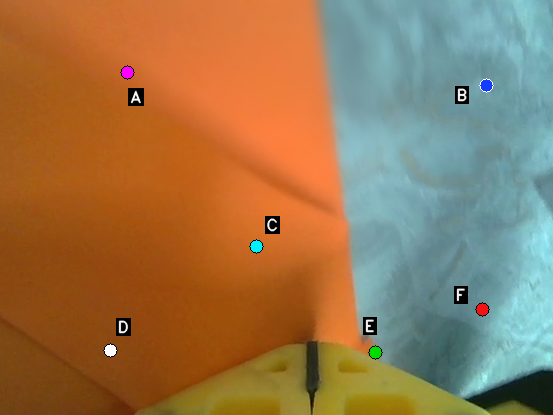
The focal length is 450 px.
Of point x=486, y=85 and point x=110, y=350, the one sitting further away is point x=486, y=85.
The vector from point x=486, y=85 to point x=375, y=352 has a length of 0.085m.
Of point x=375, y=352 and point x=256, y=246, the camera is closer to point x=256, y=246.
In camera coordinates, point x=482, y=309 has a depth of 0.161m.
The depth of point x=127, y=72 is 0.062m.
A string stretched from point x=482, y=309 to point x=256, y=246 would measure 0.116m.
